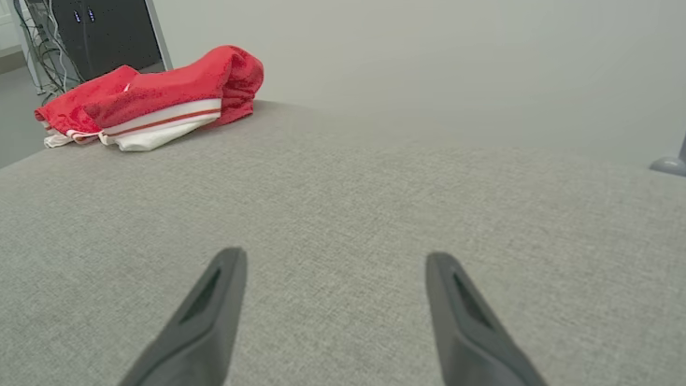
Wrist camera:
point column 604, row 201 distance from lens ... 0.273 metres
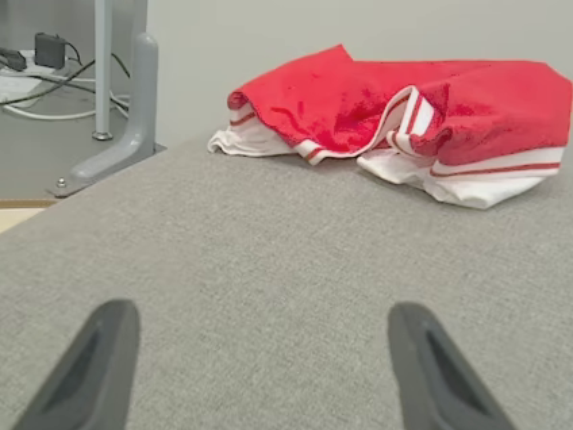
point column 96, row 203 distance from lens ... 0.366 metres
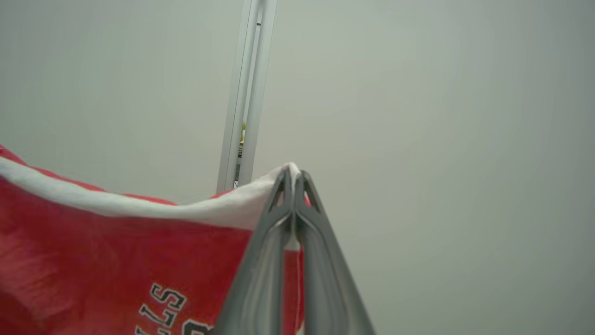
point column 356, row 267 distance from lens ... 0.516 metres
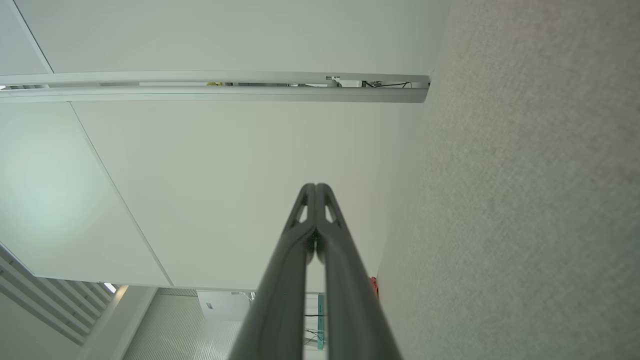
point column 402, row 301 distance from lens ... 0.400 metres
